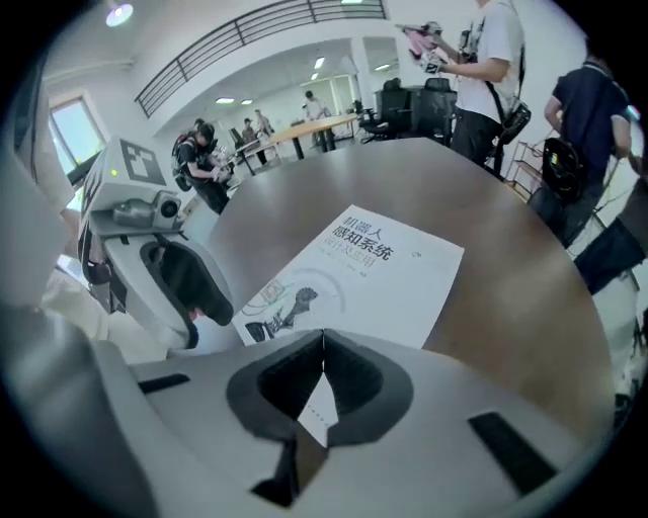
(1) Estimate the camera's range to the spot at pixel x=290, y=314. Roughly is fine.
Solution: roughly 18 cm
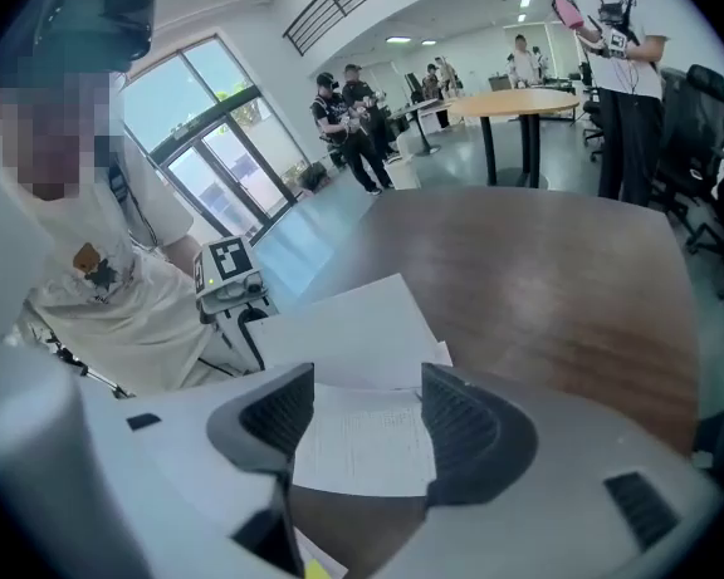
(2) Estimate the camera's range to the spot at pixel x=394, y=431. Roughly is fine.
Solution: roughly 22 cm
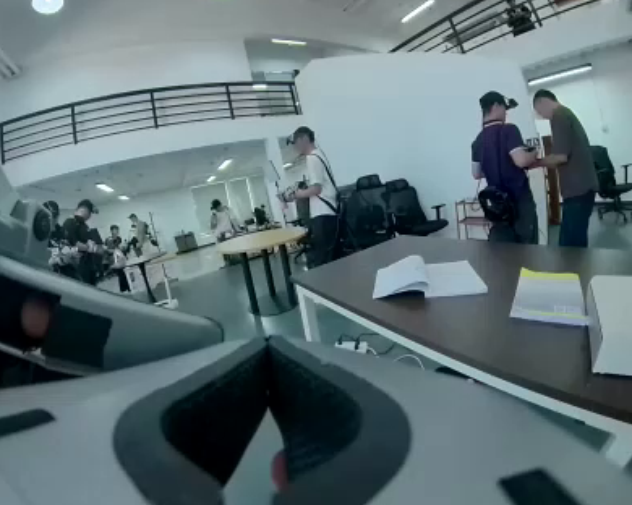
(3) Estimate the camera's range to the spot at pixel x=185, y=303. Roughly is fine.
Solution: roughly 311 cm
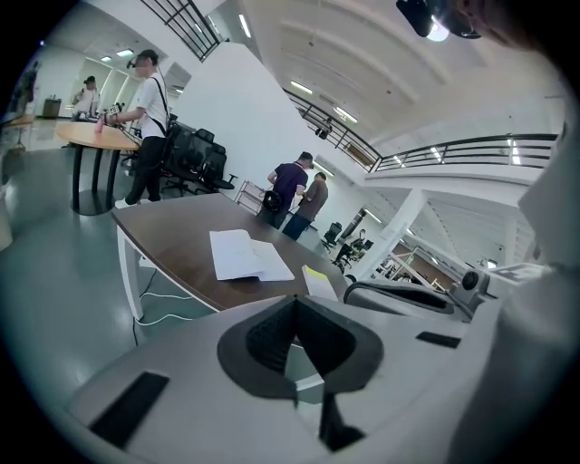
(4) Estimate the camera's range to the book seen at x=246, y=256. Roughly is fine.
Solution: roughly 50 cm
